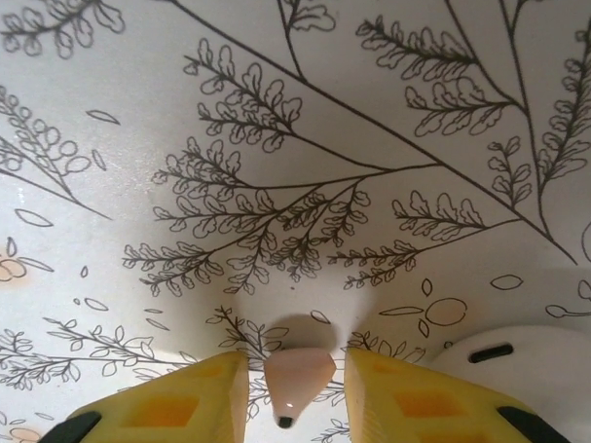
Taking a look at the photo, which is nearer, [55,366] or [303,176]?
[303,176]

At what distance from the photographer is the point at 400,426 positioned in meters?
0.058

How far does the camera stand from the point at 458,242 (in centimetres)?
7.3

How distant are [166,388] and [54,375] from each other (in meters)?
0.049

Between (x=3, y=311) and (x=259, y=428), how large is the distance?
7.5cm

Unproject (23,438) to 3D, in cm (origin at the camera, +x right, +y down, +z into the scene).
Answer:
(-8.6, 6.9, 11.8)

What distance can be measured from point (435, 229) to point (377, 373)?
31 millimetres

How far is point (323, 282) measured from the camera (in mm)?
79

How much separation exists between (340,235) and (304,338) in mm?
31

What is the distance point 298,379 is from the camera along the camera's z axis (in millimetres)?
86

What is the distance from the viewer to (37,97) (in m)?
0.058

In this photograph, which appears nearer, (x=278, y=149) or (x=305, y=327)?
(x=278, y=149)

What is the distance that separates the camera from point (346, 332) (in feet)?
0.288

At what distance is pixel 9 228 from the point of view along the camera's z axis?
0.238ft

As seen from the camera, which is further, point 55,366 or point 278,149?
point 55,366

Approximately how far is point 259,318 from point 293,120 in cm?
4.6

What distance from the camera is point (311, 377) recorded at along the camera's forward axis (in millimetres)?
86

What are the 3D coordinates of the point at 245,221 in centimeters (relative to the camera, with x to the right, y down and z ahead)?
(-0.9, 0.0, 7.1)

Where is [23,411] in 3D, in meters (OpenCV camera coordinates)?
(-0.080, 0.056, 0.109)

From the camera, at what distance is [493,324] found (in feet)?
0.282

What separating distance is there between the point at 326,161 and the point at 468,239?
0.106ft
